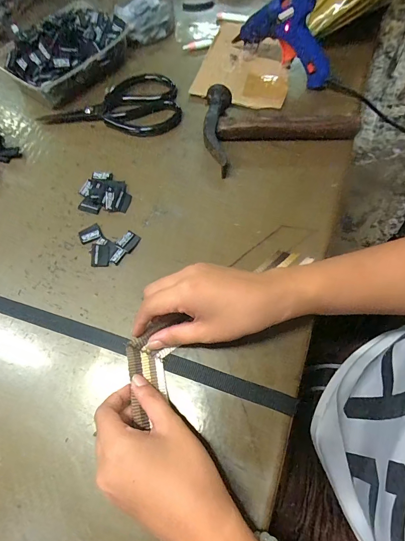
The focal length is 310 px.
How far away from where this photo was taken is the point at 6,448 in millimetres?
253

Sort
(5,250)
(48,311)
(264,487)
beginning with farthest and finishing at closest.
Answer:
1. (5,250)
2. (48,311)
3. (264,487)

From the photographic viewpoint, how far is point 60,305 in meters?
0.314

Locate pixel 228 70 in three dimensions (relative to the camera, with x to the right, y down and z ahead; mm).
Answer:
(36, -278, 464)

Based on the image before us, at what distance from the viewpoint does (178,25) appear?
52.9 cm

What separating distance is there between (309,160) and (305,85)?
125 mm

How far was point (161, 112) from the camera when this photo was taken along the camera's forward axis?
1.419ft

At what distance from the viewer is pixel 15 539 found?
22.3 centimetres

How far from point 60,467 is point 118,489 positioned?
91 millimetres

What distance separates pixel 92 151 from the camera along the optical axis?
16.40 inches

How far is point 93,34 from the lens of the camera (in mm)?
462

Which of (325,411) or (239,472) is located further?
(325,411)

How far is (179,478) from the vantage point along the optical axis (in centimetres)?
18.8

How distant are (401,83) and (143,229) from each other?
0.431 m

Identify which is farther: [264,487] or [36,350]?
[36,350]

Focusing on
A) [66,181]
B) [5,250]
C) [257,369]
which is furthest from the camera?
[66,181]

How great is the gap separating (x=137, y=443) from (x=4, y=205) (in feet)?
1.077

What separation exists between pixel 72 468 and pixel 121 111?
0.424m

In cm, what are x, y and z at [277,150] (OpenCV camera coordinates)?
(9.2, -14.5, 40.1)

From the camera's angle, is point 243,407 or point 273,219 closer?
point 243,407

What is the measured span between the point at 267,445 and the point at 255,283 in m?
0.137

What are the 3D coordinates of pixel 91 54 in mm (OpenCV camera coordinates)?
(-152, -293, 450)

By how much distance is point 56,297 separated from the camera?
31.8 cm
